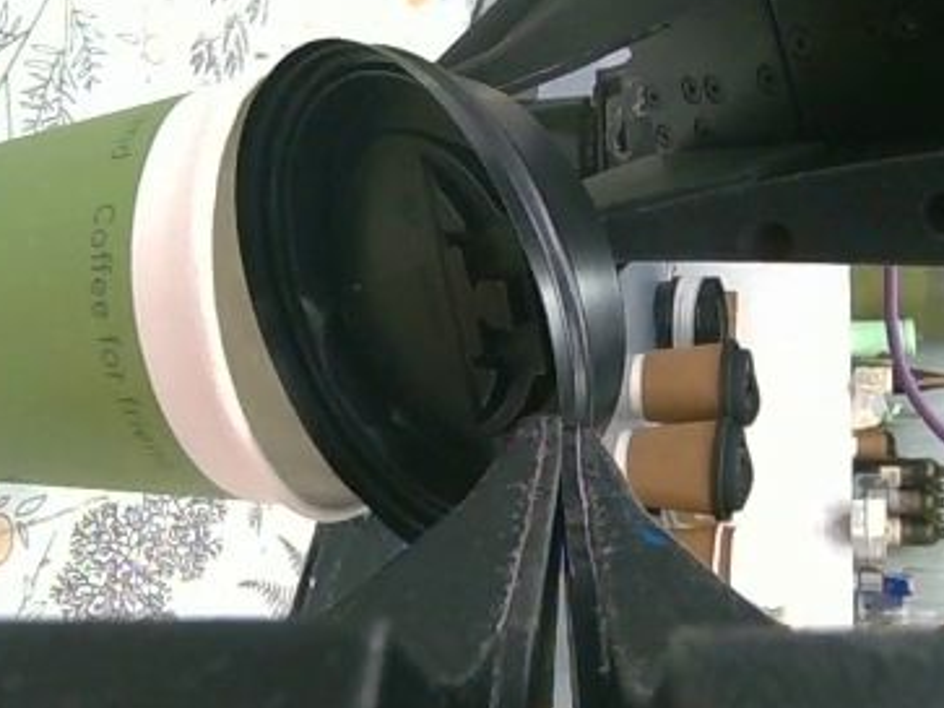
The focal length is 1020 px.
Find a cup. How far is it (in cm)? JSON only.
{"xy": [297, 287], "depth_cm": 15.6}
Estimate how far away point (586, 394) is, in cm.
14.9
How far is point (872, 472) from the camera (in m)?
2.644
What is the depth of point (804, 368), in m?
2.422
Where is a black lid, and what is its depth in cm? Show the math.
Position in the image: (419, 235)
Edges: (268, 344), (569, 167)
Span in the image = sqrt((569 - 268)^2 + (344 - 167)^2) = 349 px
Actual span: about 5.3 cm
Depth = focal length * actual span / span in the image = 1020 * 5.3 / 349 = 15.5 cm
